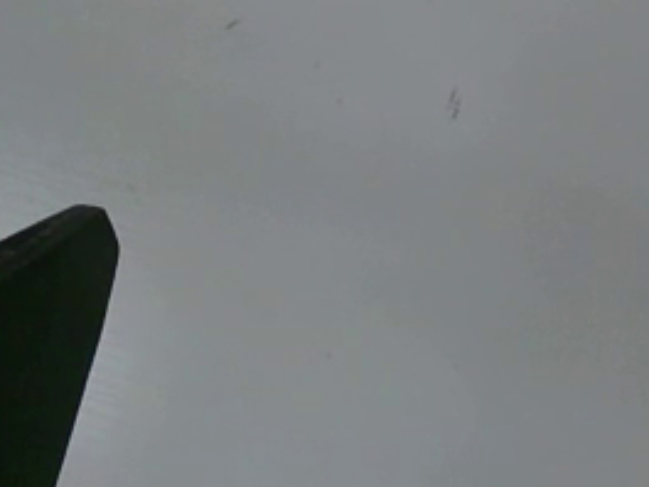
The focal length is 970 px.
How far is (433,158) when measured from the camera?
470 mm

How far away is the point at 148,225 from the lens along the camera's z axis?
448mm

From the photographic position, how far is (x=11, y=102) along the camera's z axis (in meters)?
0.457

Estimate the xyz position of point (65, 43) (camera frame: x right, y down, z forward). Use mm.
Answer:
(-124, -97, 468)

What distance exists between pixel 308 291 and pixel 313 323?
0.015 meters

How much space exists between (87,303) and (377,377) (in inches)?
11.88

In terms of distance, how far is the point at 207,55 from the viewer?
1.552ft

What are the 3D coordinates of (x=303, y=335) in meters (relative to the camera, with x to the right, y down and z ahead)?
(-0.008, 0.040, 0.442)

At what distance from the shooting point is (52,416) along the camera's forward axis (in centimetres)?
13.8

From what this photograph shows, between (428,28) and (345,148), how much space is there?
0.267ft

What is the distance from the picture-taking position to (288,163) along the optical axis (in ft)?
1.517

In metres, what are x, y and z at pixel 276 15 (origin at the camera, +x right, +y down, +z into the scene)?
(-0.024, -0.115, 0.483)

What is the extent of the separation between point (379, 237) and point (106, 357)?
0.428 ft

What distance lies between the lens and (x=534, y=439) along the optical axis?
43.9 cm

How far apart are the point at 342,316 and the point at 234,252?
0.186 ft

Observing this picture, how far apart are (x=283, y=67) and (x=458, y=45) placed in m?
0.091

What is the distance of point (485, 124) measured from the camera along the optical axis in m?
0.478

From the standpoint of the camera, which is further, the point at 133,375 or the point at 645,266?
the point at 645,266

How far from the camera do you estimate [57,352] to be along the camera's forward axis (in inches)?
5.45
